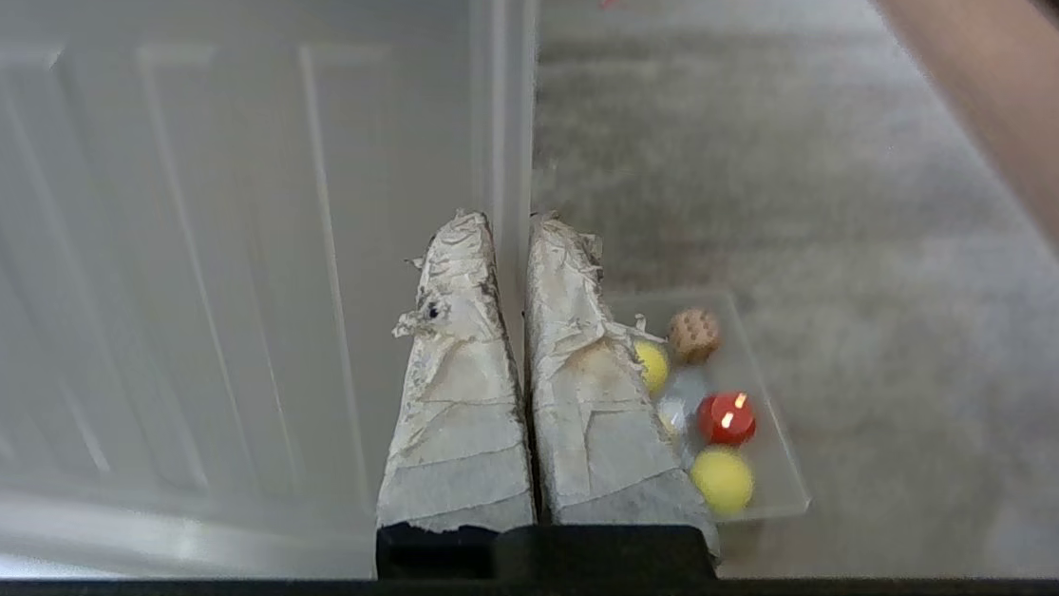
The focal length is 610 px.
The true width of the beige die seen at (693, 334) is 2.4 inches.
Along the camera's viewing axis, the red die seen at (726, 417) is 27.0 inches out.
